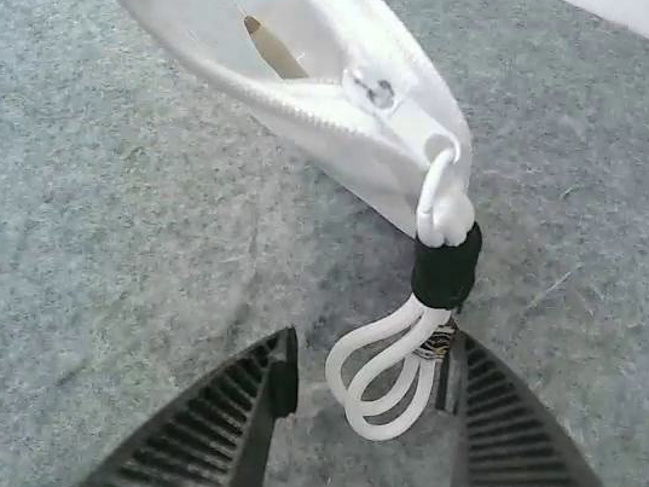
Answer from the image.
Query: Tell me if the spot at x=38, y=173 is beyond 20 centimeters from the camera. Return a boolean.
Result: True
Query: Need the farther of the spot at x=276, y=434 and the spot at x=492, y=390 from the camera.
Result: I think the spot at x=276, y=434.
Query: How far apart, point to point, are the spot at x=38, y=173 and the spot at x=492, y=390?
Result: Roughly 31.8 centimeters in a straight line.
Query: Depth of the spot at x=215, y=363 from the viewer?
Result: Looks like 27.0 centimeters.
Query: For the log: distance between the spot at x=276, y=434 and the spot at x=161, y=201?
Result: That's roughly 15.0 centimeters.
Query: ok so the spot at x=172, y=91 and the spot at x=189, y=314, which one is further away from the camera in this shot
Result: It would be the spot at x=172, y=91.
